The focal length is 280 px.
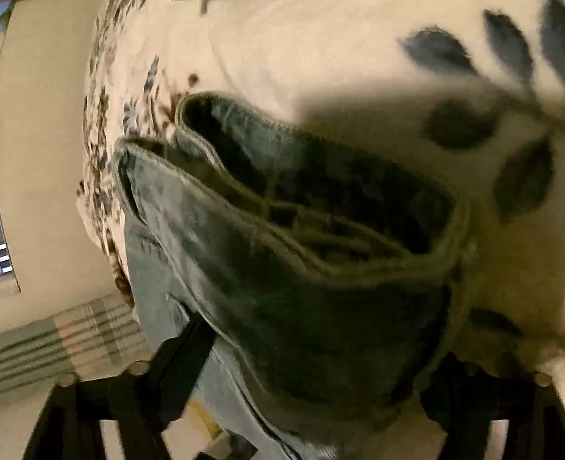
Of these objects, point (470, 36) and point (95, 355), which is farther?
point (95, 355)

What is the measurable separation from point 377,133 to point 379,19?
0.039 metres

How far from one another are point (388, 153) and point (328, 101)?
0.095 feet

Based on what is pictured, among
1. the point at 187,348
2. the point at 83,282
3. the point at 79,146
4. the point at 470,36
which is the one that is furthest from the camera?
the point at 83,282

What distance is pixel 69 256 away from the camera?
1.096 meters

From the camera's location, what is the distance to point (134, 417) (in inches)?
1.92

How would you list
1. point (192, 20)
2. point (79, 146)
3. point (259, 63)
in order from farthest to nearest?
point (79, 146), point (192, 20), point (259, 63)

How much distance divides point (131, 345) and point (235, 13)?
5.615 feet

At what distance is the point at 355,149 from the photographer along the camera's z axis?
85 mm

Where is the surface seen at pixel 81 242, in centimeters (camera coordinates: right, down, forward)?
(-102.8, 5.3, 112.9)

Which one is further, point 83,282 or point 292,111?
point 83,282

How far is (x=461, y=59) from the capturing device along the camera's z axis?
0.051m

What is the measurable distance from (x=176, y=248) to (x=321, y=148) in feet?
0.210

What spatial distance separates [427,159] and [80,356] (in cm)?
175.7

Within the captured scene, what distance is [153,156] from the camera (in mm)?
106

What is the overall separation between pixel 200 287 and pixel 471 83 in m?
0.103

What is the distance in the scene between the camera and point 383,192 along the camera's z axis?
7.9 centimetres

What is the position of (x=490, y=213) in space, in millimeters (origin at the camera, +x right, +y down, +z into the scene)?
(57, -5, 60)

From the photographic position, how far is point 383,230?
3.14 inches

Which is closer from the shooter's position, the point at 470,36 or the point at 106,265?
the point at 470,36

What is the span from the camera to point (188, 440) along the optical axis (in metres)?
1.030

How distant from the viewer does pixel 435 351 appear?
65 mm

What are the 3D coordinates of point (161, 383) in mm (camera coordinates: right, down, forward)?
(-36, 44, 66)
